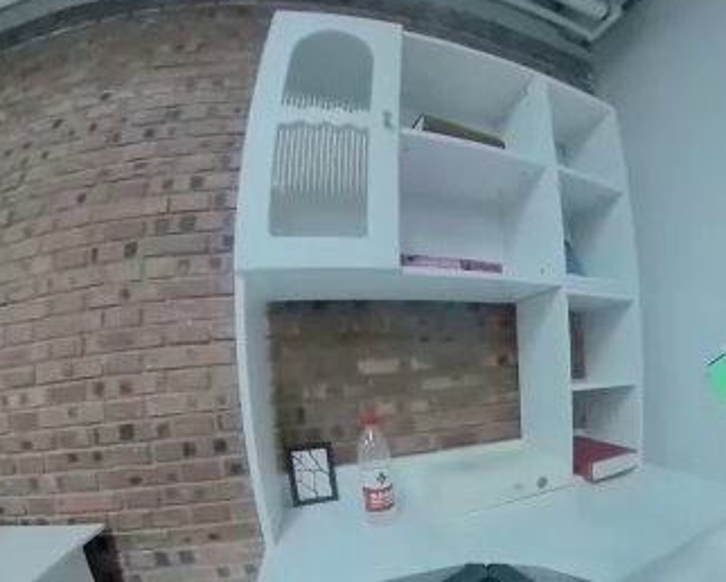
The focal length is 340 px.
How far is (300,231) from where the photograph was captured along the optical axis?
26.93 inches

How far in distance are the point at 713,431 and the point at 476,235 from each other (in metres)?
1.028

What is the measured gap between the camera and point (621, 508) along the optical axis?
1.453ft

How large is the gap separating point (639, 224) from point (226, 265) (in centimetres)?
145.4

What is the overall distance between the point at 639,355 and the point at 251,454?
1.002 meters

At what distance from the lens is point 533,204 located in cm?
88.6

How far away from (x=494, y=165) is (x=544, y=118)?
8.72 inches

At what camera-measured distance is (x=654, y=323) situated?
0.976 meters

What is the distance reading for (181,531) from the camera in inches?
31.49

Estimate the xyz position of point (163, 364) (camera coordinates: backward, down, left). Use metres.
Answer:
(-0.906, 0.163, 0.538)

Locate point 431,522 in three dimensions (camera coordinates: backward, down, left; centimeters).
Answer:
(-57.2, 45.8, -11.4)

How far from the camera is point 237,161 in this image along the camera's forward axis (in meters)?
1.052

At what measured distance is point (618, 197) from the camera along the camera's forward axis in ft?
2.866

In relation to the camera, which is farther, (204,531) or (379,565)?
(204,531)

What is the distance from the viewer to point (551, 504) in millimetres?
542

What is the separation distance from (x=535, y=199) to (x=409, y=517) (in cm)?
87.3

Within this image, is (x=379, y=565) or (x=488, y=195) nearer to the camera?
(x=379, y=565)

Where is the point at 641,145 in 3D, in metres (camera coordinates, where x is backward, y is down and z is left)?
(-1.119, -0.692, -1.053)

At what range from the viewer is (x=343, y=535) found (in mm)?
571

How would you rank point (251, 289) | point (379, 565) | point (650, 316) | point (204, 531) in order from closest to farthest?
point (379, 565)
point (251, 289)
point (204, 531)
point (650, 316)

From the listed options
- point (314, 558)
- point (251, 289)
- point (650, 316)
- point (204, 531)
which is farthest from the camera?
point (650, 316)

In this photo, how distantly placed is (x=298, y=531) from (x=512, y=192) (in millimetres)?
1047

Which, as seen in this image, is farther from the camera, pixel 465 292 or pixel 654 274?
pixel 654 274
